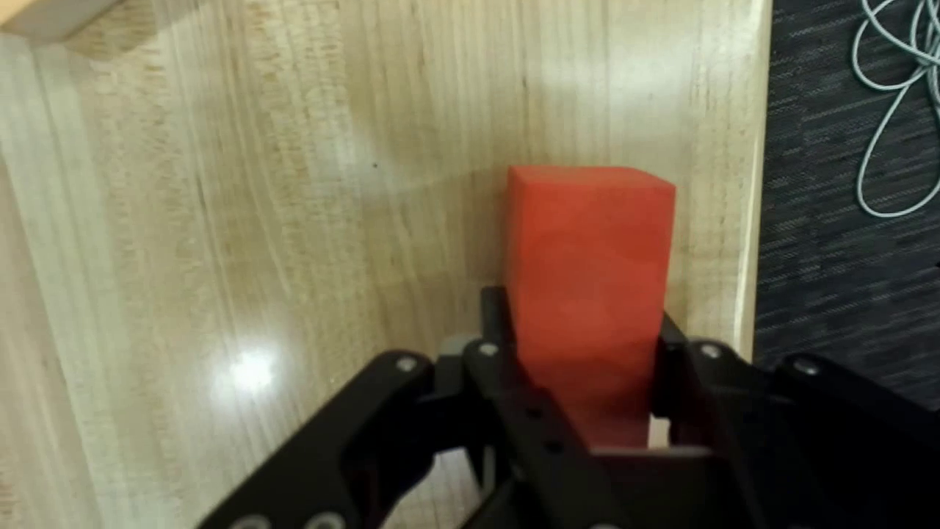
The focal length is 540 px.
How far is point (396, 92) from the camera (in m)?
0.17
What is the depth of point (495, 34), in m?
0.16
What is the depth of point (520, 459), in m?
0.08
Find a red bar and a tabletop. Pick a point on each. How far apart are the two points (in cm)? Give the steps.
Red bar: pixel (590, 242), depth ≈ 13.3 cm
Tabletop: pixel (330, 220), depth ≈ 17.4 cm
Gap in the image plane ≈ 7.5 cm
Depth gap = 17.4 − 13.3 = 4.1 cm
Distance = √(gap in the image plane² + depth gap²) = √(7.5² + 4.1²) = 8.5 cm
